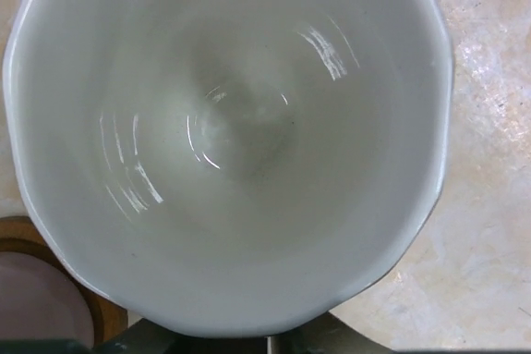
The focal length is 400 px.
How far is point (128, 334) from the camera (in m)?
0.083
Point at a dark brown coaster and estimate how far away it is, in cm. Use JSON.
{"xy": [10, 235], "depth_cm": 20.3}
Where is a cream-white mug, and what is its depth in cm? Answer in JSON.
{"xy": [227, 125], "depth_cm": 12.3}
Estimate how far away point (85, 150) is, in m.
0.086
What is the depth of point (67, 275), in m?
0.203
